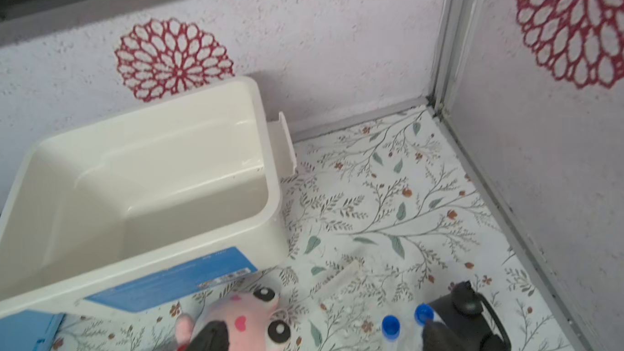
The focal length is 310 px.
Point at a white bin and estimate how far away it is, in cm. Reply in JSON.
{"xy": [141, 214], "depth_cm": 54.5}
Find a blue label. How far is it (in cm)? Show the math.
Pixel: (224, 266)
Edge pixels: (107, 305), (247, 259)
Size in pixels = sqrt((247 - 107)^2 + (305 - 259)^2) = 147 px
Physical size ≈ 18.2 cm
Distance from the camera = focal length * physical size / size in pixels = 310 * 18.2 / 147 = 38.4 cm
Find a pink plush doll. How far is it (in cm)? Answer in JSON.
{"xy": [260, 334], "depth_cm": 35.3}
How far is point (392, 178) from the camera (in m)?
0.525
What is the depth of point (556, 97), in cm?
38.2
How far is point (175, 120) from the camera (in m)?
0.460
